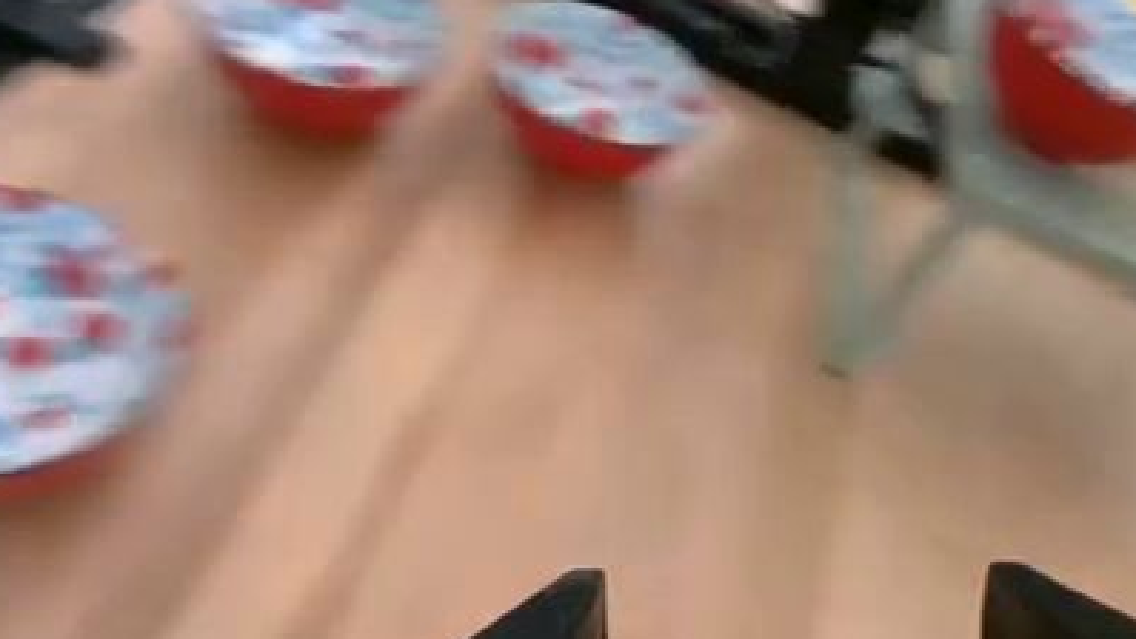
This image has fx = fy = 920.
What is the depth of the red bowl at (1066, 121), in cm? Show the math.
Physical span ~ 8.0 cm
Edges: (990, 60), (1134, 159)
Span in the image = sqrt((1134 - 990)**2 + (159 - 60)**2) = 175 px
Distance = focal length * physical span / span in the image = 920 * 8.0 / 175 = 42.1 cm
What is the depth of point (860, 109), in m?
0.62
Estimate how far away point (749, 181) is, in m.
0.57
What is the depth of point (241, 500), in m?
0.34
